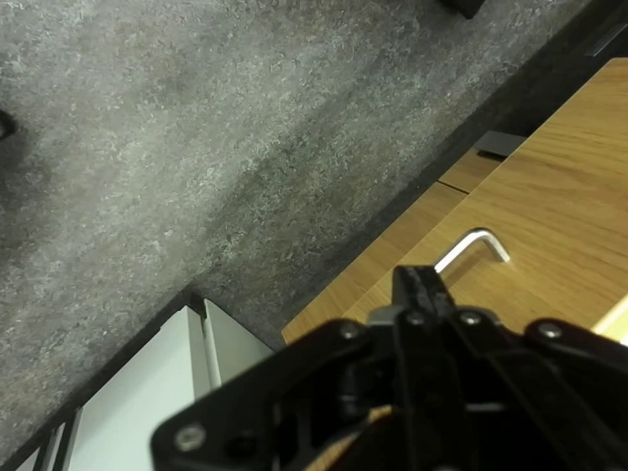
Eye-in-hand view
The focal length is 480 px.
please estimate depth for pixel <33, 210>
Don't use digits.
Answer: ninety-one centimetres
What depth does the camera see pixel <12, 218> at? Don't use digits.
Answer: ninety-one centimetres
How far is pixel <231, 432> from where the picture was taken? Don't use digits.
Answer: nine centimetres
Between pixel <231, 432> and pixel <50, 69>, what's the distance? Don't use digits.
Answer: ninety-four centimetres
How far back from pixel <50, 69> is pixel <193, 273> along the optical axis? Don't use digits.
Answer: eighteen centimetres
